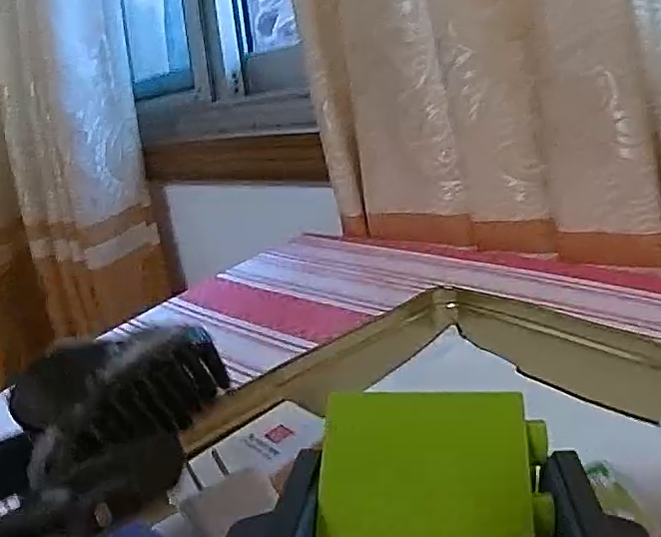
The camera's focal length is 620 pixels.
- What is the distance between the camera and point (135, 455)? Use inches. Number only.
= 6.1
- Compute the norm of the vector from point (135, 455) to point (0, 413). Use inches. Number only.
= 13.4
- Point (555, 467) and point (95, 204): which is further from the camera?
= point (95, 204)
- Find the real distance, not the image one, between point (167, 158) and point (555, 467). Use inches. Number only.
= 35.6
- Would you say point (530, 63) lies more than 10 inches from where the camera is? Answer yes or no.
= Yes
